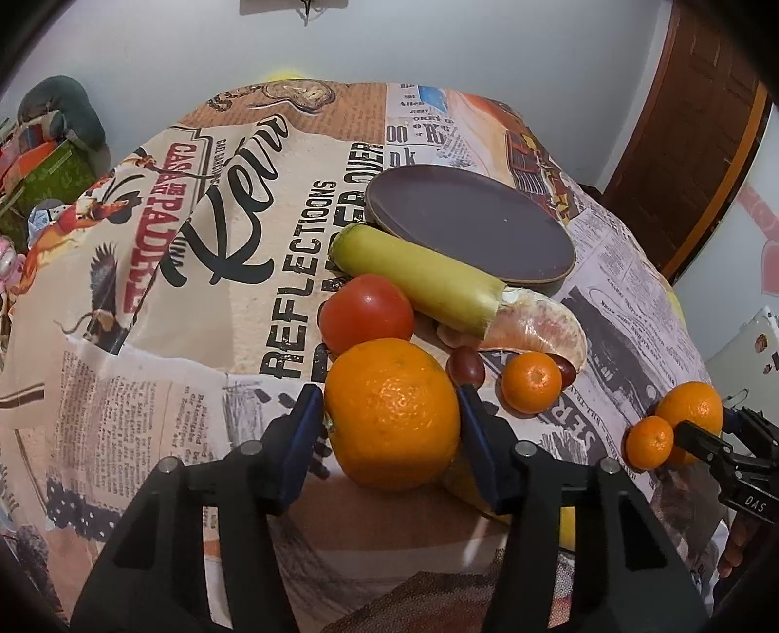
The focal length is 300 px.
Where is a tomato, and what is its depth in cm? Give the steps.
Location: (369, 308)
Edges: (319, 321), (409, 302)
Size in pixels = √((409 − 319)² + (321 − 302)²) = 92 px
Physical size ≈ 4.7 cm
Distance = focal length × physical size ÷ size in pixels = 300 × 4.7 ÷ 92 = 15.3 cm
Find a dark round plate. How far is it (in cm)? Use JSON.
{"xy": [461, 214], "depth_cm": 27.0}
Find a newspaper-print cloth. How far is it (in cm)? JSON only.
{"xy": [166, 306], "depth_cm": 14.9}
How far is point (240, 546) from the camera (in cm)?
4.1
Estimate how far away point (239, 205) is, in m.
0.227
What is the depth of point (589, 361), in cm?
18.2
